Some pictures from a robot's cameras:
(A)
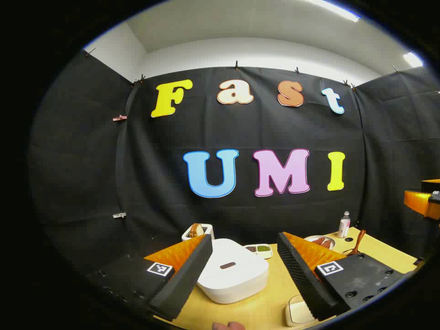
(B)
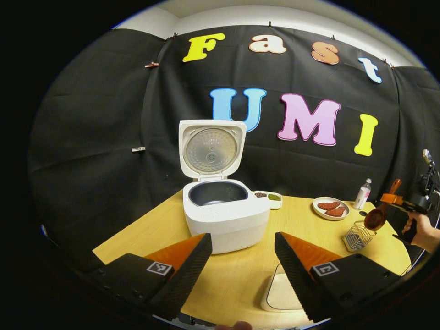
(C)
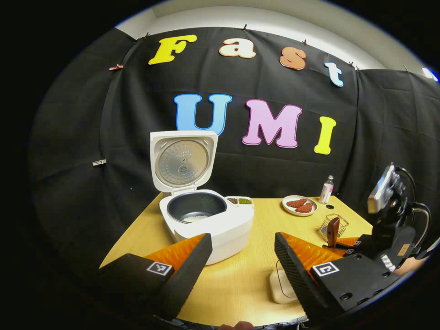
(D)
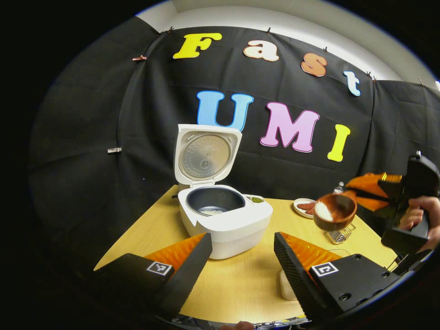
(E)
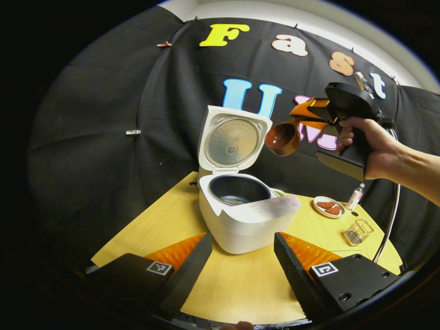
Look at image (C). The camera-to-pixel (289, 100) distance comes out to 74.3 centimetres.
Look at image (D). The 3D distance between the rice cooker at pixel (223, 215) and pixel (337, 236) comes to 48.6 centimetres.
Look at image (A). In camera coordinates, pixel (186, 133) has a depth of 90.1 centimetres.
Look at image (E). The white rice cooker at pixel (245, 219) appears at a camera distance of 27.7 centimetres.
